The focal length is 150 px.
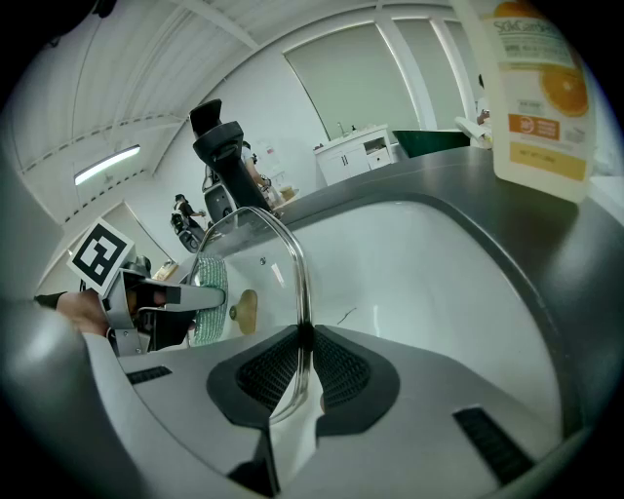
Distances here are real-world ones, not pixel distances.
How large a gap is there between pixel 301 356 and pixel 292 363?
1.0 cm

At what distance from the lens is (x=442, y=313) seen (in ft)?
0.391

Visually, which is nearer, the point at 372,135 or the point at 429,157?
the point at 429,157

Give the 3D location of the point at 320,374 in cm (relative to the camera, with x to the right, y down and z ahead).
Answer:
(0.8, 9.0, 8.9)

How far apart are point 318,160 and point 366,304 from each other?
203.7cm

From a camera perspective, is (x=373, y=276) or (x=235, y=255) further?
(x=235, y=255)

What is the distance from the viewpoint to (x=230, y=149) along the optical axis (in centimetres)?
15.5

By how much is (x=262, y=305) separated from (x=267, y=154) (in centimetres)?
239.0

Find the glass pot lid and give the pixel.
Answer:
[299, 282]

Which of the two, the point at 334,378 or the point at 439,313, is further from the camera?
the point at 439,313

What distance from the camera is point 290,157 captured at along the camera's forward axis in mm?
2101

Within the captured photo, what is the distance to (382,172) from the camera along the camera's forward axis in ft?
0.597

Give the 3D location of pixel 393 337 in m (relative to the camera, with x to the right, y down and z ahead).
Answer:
(0.100, 0.102, 0.147)

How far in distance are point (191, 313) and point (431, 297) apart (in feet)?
0.963

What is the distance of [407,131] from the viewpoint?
127.4cm

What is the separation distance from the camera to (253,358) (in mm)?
61

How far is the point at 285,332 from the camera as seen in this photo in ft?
0.306

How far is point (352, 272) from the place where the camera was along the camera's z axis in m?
0.187
